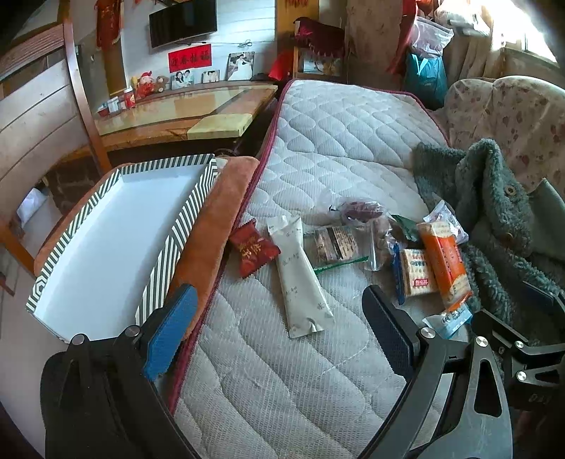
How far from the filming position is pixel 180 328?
0.087 meters

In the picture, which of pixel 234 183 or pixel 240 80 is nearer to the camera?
pixel 234 183

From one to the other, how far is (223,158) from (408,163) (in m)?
0.435

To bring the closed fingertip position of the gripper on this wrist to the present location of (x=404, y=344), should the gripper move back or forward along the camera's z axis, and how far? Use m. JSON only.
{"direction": "back", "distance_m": 0.066}

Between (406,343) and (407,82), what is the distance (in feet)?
3.805

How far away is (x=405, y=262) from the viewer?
0.219 metres

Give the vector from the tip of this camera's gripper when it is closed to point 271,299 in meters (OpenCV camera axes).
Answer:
(-0.009, 0.040, 0.100)

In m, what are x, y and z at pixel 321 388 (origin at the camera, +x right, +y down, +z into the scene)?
(0.038, 0.146, 0.160)

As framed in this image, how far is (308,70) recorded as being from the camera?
1176mm

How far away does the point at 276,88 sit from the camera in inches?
42.37

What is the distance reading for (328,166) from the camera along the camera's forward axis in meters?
0.435

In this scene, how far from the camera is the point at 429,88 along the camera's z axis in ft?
2.147

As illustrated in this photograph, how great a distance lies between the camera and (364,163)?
0.465 m

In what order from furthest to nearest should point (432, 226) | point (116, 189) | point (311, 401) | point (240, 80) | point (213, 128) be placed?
point (240, 80), point (213, 128), point (116, 189), point (432, 226), point (311, 401)

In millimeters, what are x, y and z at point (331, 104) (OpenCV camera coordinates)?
(139, -344, 508)

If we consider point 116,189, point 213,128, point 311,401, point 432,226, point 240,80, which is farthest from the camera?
point 240,80

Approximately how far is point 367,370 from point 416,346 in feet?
0.485

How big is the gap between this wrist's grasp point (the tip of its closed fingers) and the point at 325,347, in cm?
10.9

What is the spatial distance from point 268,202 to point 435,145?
0.435 meters

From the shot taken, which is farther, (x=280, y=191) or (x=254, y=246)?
(x=280, y=191)

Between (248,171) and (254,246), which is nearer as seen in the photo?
(254,246)

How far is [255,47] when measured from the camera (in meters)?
1.400

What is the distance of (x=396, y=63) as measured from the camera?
0.661 meters

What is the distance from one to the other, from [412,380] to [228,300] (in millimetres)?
213

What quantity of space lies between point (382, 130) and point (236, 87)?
1.040 m

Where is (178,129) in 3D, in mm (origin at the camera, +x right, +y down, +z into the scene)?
(-309, -309, 563)

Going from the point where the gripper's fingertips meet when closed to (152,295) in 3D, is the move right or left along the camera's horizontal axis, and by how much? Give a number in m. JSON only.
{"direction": "left", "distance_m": 0.114}
